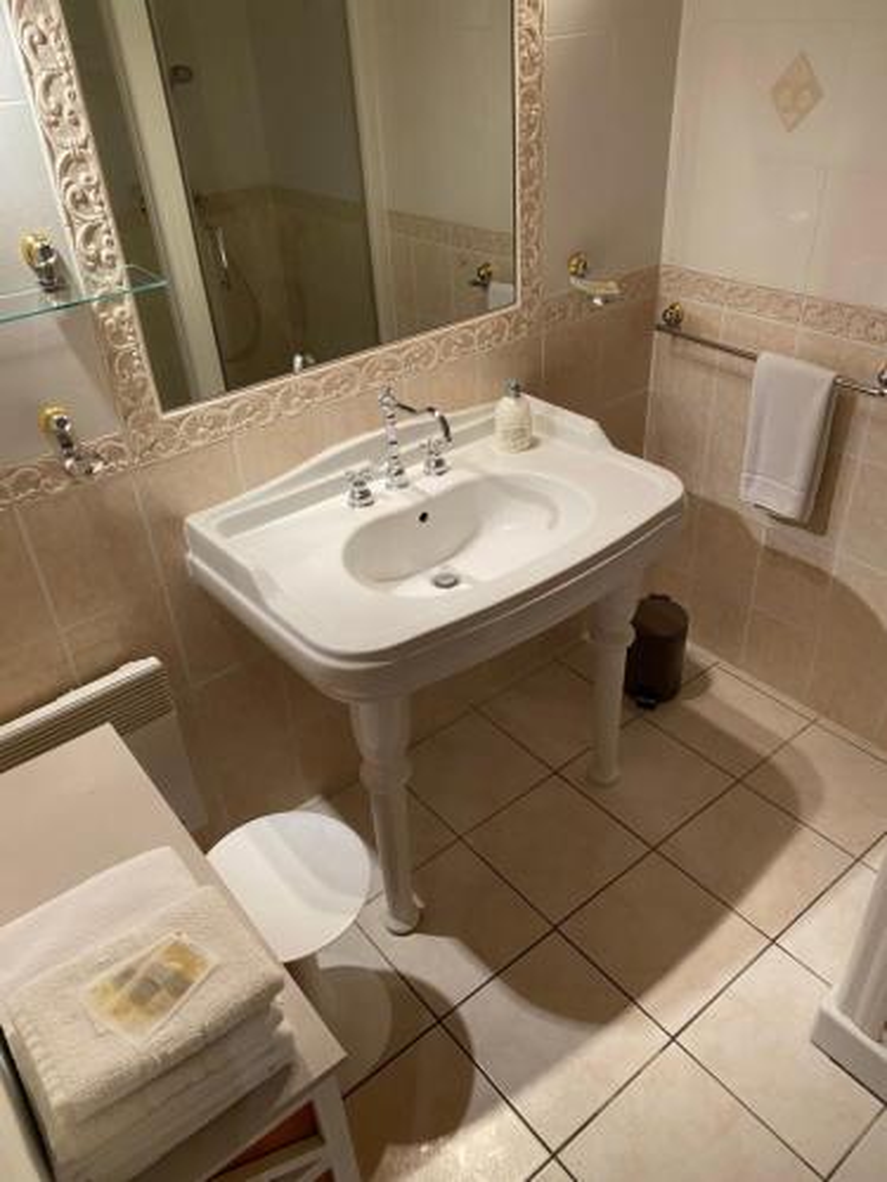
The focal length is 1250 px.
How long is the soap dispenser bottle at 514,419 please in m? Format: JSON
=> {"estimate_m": 0.14}
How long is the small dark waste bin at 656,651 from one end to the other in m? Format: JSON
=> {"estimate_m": 0.26}
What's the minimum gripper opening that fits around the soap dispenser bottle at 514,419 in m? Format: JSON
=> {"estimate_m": 0.07}
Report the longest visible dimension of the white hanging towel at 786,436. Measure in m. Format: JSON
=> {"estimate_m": 0.33}
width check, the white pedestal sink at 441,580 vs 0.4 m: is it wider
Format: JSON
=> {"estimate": true}
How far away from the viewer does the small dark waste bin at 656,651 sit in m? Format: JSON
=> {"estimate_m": 2.86}
